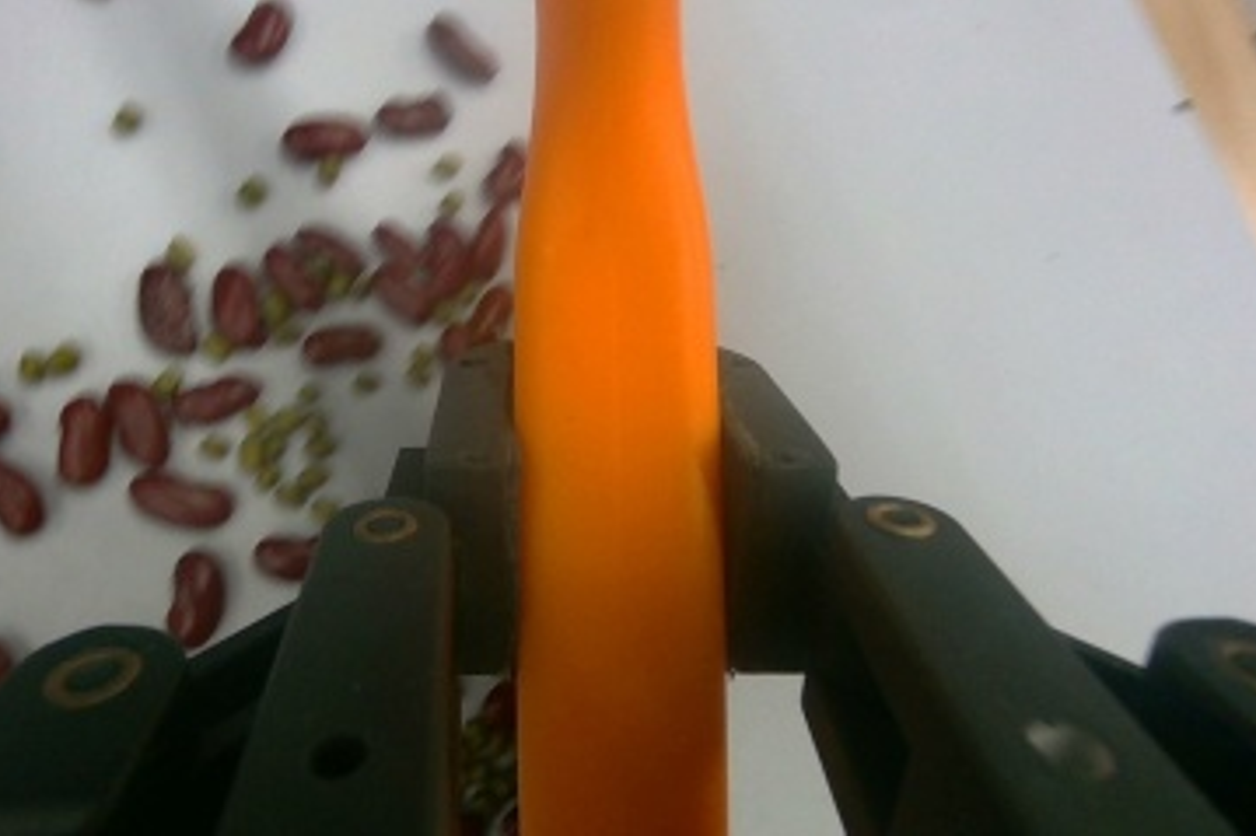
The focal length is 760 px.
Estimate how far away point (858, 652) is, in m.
0.062
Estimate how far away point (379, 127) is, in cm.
15.6
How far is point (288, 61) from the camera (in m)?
0.154
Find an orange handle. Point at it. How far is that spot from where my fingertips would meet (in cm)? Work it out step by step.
Where the fingertips would meet: at (601, 460), depth ~ 11.2 cm
Orange handle: at (621, 652), depth ~ 6.6 cm
Forward = object depth - fingertip depth = 6.6 - 11.2 = -4.6 cm
Right of the fingertips ~ -0.2 cm
Down from the fingertips ~ 1.4 cm
Straight-line distance = sqrt(forward**2 + right**2 + down**2) = sqrt((-4.6)**2 + (-0.2)**2 + 1.4**2) = 4.8 cm
